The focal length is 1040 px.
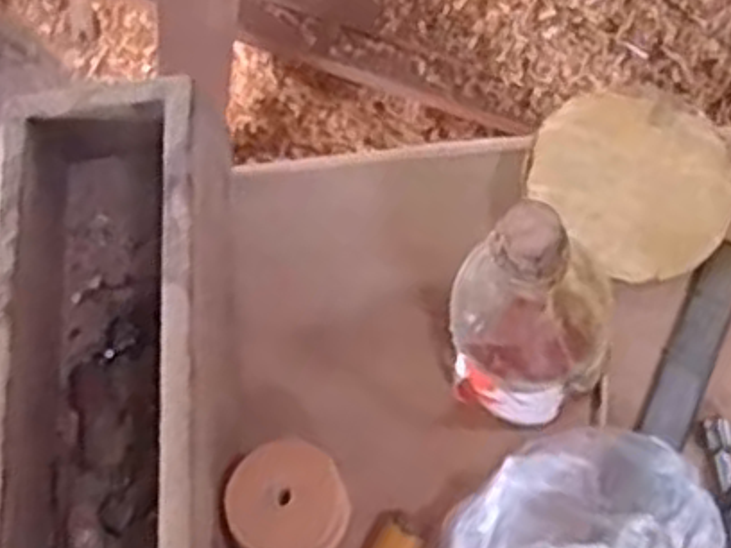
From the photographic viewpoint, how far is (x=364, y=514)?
19.95 inches

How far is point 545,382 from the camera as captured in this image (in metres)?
0.424

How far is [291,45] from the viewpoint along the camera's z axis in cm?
121.2

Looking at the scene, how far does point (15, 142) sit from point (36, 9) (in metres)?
1.147

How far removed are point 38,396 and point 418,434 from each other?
0.574 ft

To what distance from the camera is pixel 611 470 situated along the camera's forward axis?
470 mm

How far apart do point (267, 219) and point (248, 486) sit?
146 mm

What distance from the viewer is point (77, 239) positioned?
555 mm

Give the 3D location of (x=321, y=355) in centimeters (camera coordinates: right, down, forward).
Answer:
(-2.0, 3.9, 52.7)

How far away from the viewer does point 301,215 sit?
55.3 centimetres

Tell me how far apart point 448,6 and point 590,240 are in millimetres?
770

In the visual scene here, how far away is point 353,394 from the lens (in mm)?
517

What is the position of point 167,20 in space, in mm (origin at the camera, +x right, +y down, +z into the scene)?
(-182, -237, 976)

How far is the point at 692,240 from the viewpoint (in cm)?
49.0

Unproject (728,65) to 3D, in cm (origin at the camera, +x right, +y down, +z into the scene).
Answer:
(41.5, -23.7, 113.4)

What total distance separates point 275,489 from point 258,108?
0.911 m

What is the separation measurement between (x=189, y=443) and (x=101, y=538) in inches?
2.93

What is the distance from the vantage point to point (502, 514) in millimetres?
447
